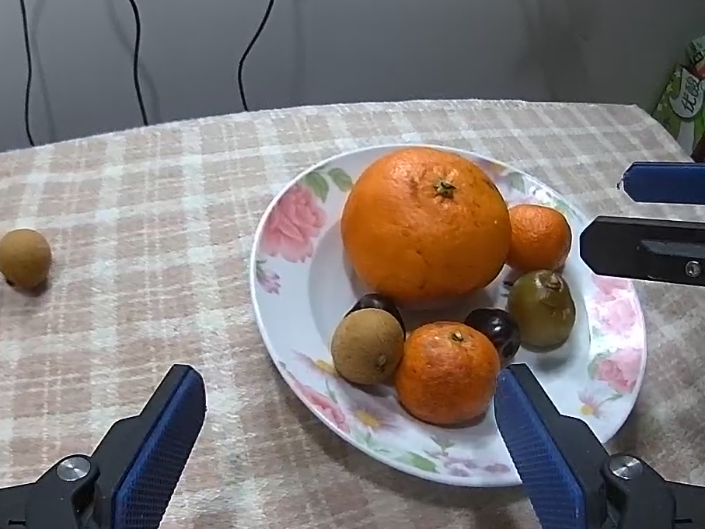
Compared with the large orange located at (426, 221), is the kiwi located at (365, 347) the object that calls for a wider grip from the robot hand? no
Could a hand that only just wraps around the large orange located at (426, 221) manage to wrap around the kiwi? yes
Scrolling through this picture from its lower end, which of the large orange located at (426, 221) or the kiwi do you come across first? the kiwi
